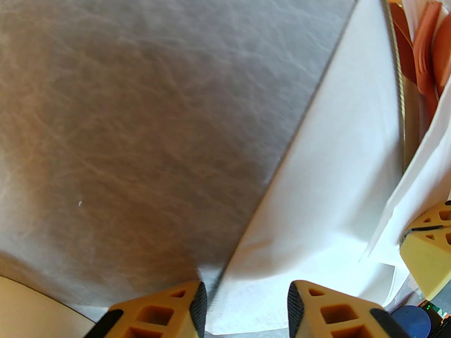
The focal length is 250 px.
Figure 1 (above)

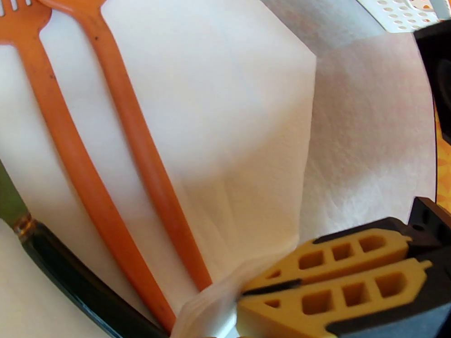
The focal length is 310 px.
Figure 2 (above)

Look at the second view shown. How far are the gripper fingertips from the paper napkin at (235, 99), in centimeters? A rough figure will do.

9 cm

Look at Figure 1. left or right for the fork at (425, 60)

right

